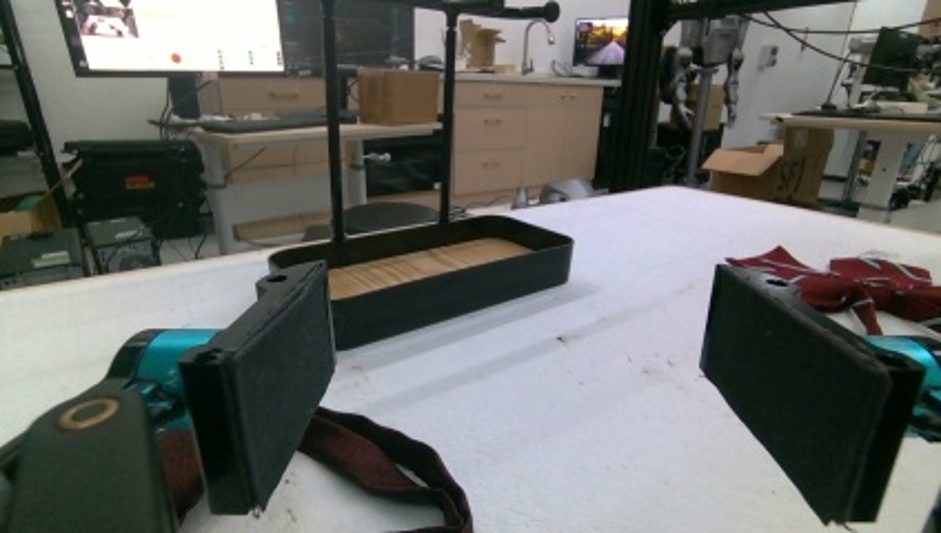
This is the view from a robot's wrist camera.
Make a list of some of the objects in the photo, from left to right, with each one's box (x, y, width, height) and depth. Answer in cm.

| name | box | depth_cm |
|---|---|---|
| cardboard box | [0, 191, 62, 49] | 180.7 |
| computer monitor | [55, 0, 229, 78] | 133.1 |
| black storage case | [64, 140, 140, 100] | 237.1 |
| dark red strap | [158, 409, 315, 124] | 17.3 |
| wooden cabinet | [200, 78, 126, 37] | 218.5 |
| black tray | [269, 215, 304, 134] | 33.3 |
| computer monitor | [280, 0, 135, 73] | 184.6 |
| cardboard box | [357, 69, 82, 55] | 161.6 |
| wooden cabinet | [453, 80, 151, 118] | 321.1 |
| computer monitor | [573, 18, 55, 58] | 357.8 |
| humanoid robot | [659, 16, 89, 168] | 326.2 |
| cardboard box | [670, 84, 56, 47] | 359.3 |
| cardboard box | [704, 129, 128, 75] | 214.7 |
| dark red cloth | [728, 247, 213, 88] | 31.7 |
| computer monitor | [863, 27, 58, 68] | 292.0 |

